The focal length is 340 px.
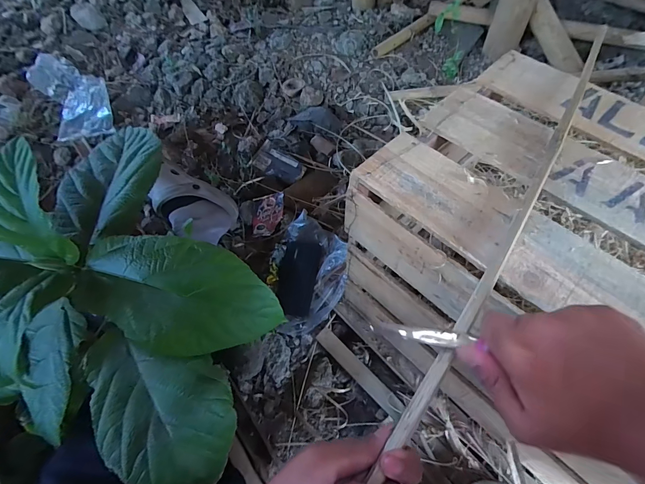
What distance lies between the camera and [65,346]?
353mm

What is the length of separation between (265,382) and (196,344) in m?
0.31

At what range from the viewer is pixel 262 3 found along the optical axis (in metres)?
1.15

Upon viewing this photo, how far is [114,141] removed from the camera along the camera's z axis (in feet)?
1.55

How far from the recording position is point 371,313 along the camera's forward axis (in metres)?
0.60

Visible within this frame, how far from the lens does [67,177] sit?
16.69 inches

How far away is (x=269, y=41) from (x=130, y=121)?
500mm

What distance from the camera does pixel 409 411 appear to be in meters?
0.24

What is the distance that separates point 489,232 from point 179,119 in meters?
0.90

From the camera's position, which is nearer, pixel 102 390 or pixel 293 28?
pixel 102 390

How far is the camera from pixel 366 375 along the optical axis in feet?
2.07

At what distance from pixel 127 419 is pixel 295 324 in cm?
37.2

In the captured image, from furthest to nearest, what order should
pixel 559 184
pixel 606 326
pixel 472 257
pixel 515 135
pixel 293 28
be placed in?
1. pixel 293 28
2. pixel 515 135
3. pixel 559 184
4. pixel 472 257
5. pixel 606 326

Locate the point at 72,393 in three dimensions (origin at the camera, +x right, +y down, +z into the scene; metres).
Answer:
(-0.263, 0.159, 0.355)

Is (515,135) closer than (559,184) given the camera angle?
No

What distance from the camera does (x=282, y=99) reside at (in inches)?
38.74

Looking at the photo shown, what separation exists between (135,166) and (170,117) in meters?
0.61

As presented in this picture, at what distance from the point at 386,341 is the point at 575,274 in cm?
39.1

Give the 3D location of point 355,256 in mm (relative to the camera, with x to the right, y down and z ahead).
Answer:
(50, 21, 499)

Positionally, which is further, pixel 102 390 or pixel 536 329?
pixel 102 390

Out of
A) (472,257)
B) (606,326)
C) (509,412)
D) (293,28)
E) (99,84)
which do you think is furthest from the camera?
(293,28)

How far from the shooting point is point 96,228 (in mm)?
378

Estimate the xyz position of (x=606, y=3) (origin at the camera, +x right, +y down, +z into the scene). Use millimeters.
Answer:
(949, -796, 1118)
